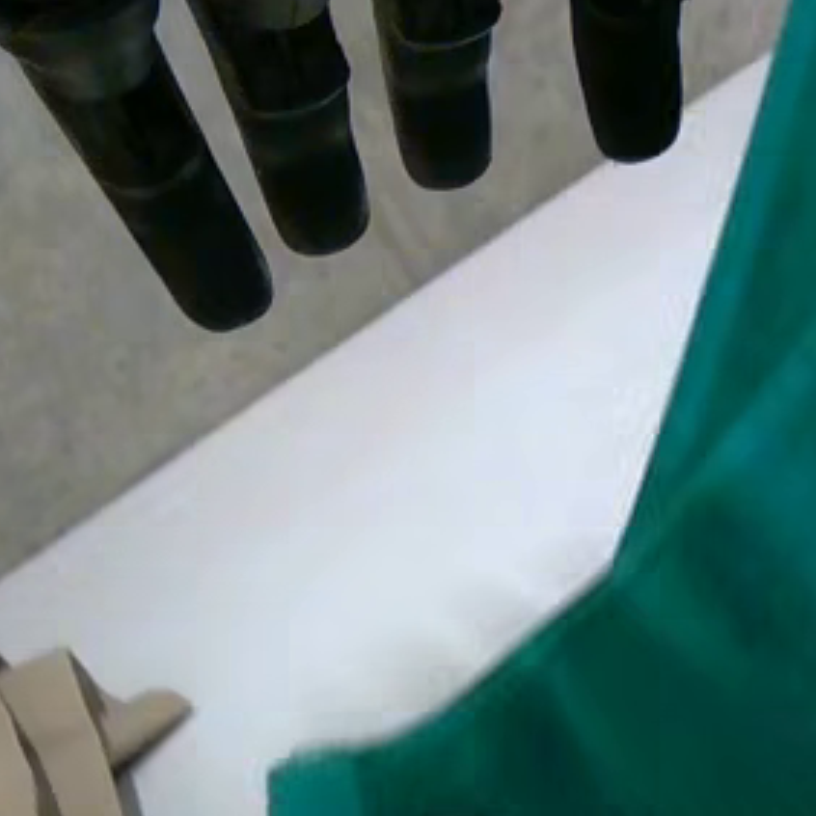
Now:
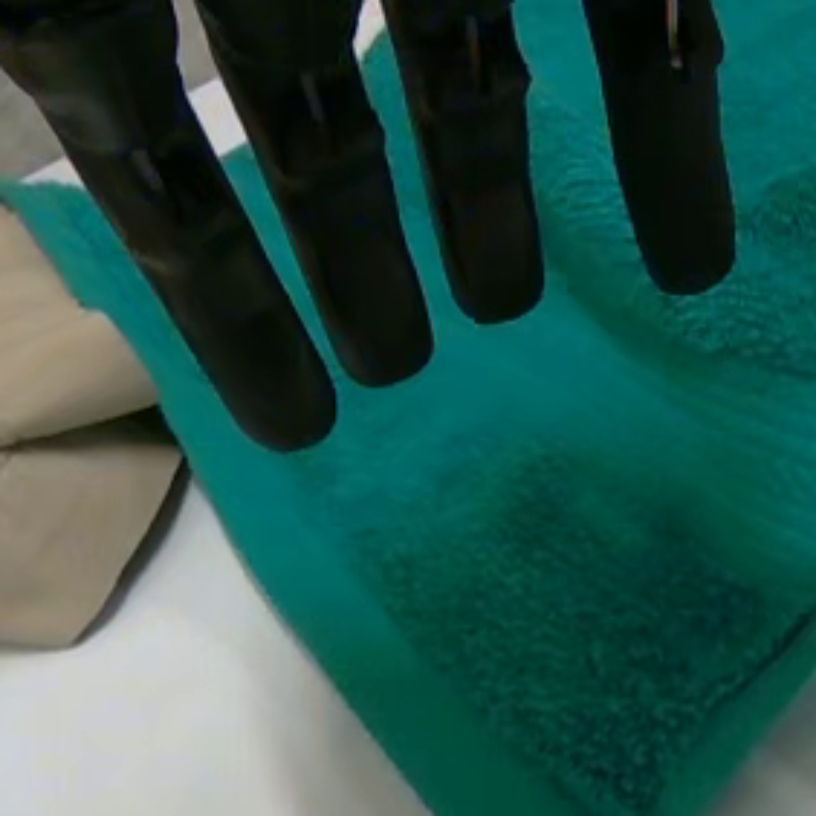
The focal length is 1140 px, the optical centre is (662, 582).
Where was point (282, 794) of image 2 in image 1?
out of view
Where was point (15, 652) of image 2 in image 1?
out of view
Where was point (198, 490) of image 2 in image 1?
out of view
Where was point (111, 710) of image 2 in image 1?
out of view
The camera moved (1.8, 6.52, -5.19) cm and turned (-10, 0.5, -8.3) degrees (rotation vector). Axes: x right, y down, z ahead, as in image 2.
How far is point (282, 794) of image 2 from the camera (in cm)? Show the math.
Match in image 1: out of view, so can't triangulate
Estimated depth ≈ 20.4 cm
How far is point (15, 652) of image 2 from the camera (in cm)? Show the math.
Match in image 1: out of view, so can't triangulate
Estimated depth ≈ 25.1 cm
